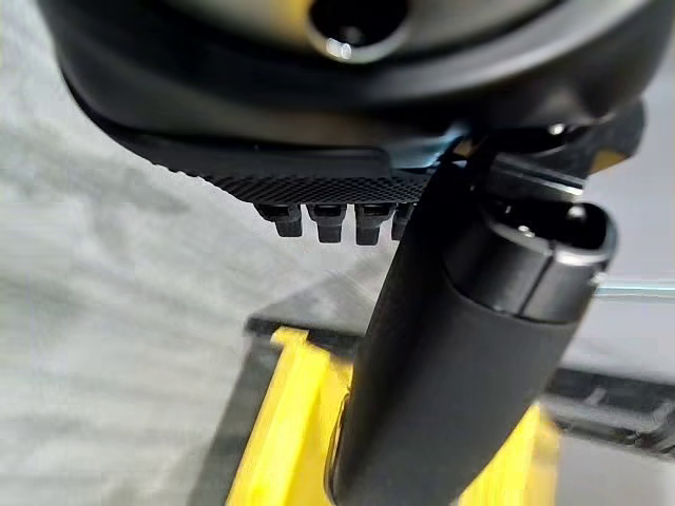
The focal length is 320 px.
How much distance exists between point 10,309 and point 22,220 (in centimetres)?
13.7

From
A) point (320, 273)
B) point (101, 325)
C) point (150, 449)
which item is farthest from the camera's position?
point (320, 273)

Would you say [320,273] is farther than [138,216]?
Yes

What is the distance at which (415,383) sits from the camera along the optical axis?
3.04 inches

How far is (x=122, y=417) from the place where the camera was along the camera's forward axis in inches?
23.52

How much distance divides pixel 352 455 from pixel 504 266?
0.08 m

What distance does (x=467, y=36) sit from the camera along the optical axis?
0.143 ft

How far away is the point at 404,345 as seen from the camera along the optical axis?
0.08 meters

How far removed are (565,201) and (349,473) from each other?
9.6 cm

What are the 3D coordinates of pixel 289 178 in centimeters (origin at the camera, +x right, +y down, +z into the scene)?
(-1.6, -2.2, 8.1)

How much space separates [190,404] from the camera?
2.280ft

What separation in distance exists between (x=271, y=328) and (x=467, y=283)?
758 mm

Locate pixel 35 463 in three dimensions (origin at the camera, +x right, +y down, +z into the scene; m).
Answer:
(-0.514, 0.324, 0.498)

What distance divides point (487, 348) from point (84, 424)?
0.74m

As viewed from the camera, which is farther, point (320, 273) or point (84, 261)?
point (320, 273)

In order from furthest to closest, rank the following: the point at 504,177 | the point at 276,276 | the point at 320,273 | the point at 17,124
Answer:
the point at 320,273 → the point at 276,276 → the point at 17,124 → the point at 504,177

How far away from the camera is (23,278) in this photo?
0.49 metres

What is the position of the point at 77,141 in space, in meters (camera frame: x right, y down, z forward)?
(-0.463, -0.204, 0.531)

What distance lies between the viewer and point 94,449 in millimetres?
563

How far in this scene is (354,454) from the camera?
0.315 feet

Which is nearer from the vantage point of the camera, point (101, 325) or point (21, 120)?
point (21, 120)

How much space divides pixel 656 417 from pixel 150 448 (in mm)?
823

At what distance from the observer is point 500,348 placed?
0.07 metres
